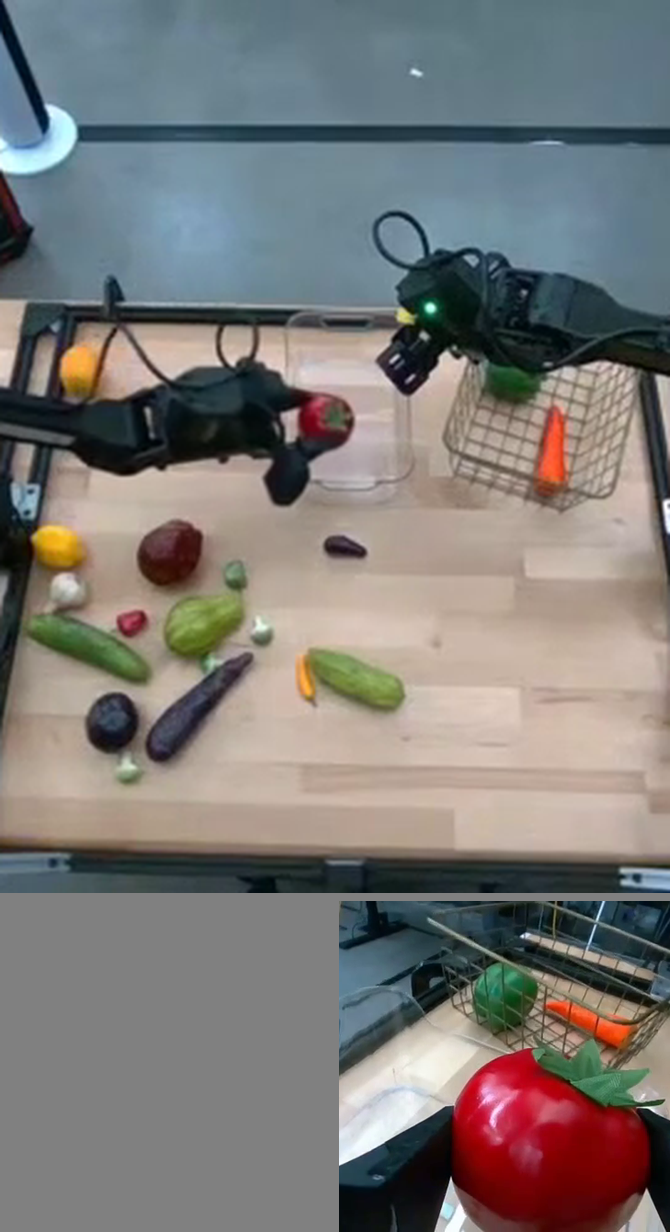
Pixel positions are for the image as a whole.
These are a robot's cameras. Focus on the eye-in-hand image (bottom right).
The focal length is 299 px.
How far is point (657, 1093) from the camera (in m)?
0.359
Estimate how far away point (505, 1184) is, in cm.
8.0
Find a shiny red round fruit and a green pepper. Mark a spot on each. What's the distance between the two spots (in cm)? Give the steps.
Shiny red round fruit: at (546, 1140), depth ≈ 7.9 cm
Green pepper: at (504, 993), depth ≈ 37.0 cm
Difference across the image ≈ 11.6 cm
Depth difference = 37.0 - 7.9 = 29.1 cm
Straight-line distance = sqrt(difference across the image^2 + depth difference^2) = sqrt(11.6^2 + 29.1^2) = 31.3 cm
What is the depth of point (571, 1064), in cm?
9.8
